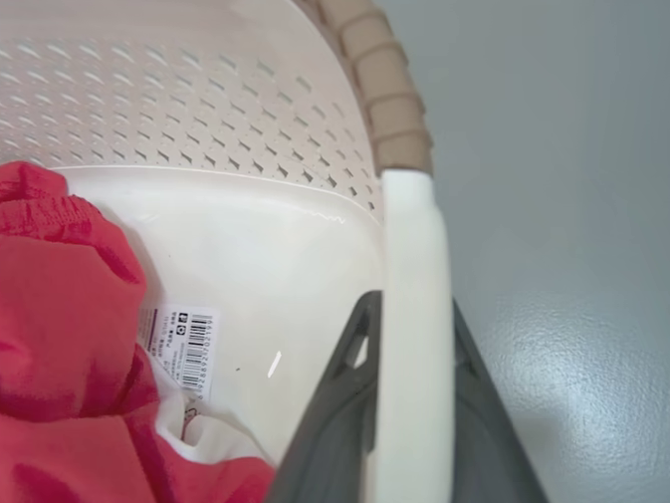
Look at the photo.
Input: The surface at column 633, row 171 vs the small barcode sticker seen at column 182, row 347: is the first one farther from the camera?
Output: No.
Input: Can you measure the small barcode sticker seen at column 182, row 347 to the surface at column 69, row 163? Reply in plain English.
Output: The distance is about 98 mm.
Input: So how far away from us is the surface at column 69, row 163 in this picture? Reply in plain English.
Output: It's about 234 mm away.
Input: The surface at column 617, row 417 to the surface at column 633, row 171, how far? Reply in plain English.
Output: approx 103 mm
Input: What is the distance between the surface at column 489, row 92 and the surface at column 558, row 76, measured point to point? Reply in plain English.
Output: Just about 31 mm.
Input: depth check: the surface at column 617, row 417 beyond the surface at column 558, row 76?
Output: No.
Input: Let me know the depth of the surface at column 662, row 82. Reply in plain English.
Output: Its depth is about 199 mm.
